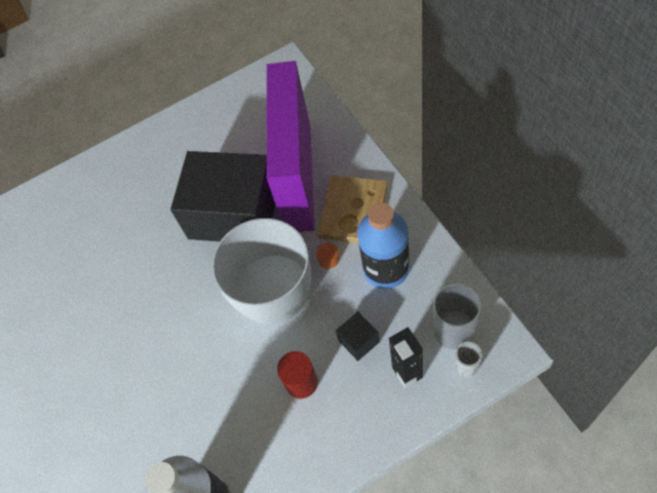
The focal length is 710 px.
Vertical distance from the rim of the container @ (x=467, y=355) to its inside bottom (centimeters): 3.7 centimetres
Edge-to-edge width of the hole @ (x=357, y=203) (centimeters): 1.9 centimetres
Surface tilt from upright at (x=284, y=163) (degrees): 90°
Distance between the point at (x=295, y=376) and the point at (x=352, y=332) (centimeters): 9.3 centimetres
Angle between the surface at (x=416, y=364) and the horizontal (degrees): 90°
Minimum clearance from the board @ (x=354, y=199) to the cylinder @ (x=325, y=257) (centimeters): 1.5 centimetres
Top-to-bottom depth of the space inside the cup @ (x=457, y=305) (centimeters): 7.5 centimetres
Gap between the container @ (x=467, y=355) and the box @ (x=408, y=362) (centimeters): 4.1 centimetres
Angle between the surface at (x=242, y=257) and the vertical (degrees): 10°
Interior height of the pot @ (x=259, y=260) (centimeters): 8.2 centimetres
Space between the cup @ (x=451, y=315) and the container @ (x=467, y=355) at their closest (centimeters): 0.6 centimetres
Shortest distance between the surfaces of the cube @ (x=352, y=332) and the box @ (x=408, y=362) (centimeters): 3.6 centimetres
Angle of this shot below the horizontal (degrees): 61°
